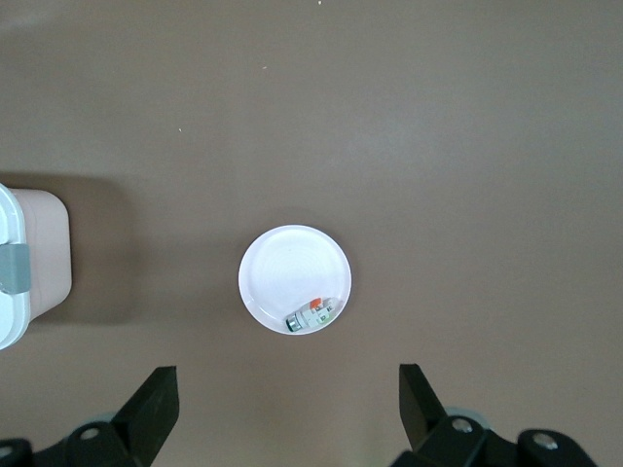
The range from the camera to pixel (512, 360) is 644 mm.
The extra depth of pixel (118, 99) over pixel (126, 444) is 493 mm.
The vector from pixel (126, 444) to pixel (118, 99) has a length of 624 mm.
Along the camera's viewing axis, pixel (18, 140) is 615 mm out.
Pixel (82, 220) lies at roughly 630 mm from the camera.
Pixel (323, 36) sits 583 mm from the camera.
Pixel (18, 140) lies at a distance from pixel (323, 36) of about 527 mm.
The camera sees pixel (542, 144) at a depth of 596 mm.
